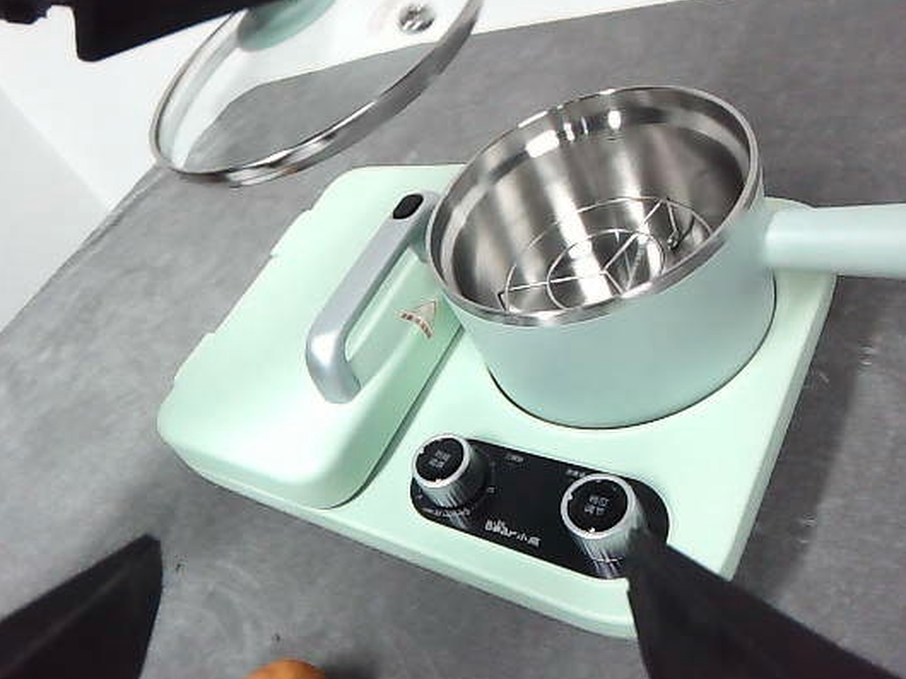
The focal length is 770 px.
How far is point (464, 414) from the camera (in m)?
0.428
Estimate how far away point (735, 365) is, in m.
0.364
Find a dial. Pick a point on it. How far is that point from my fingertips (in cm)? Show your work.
Where the fingertips would meet: at (399, 558), depth ≈ 12.3 cm
Dial: at (450, 469), depth ≈ 38.1 cm
Ahead = object depth - fingertip depth = 38.1 - 12.3 = 25.8 cm
Right of the fingertips ≈ 2.7 cm
Down from the fingertips ≈ 1.8 cm
Total distance = √(ahead² + right² + down²) = √(25.8² + 2.7² + 1.8²) = 26.0 cm
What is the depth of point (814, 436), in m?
0.391
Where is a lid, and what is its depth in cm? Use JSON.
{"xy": [211, 120], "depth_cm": 39.6}
